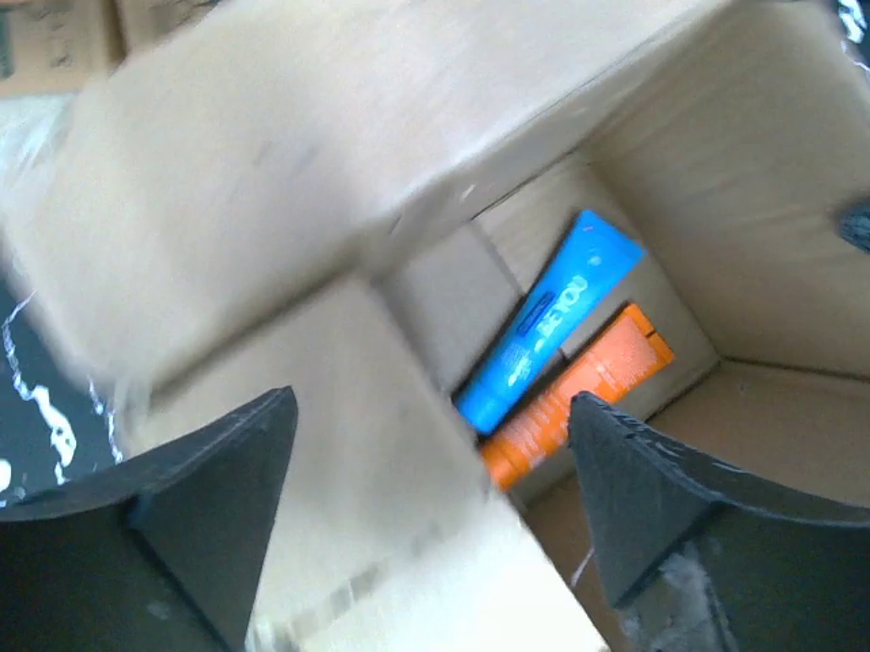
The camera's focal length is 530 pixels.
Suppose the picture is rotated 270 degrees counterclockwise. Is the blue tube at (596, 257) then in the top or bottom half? bottom
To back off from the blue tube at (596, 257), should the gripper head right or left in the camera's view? left
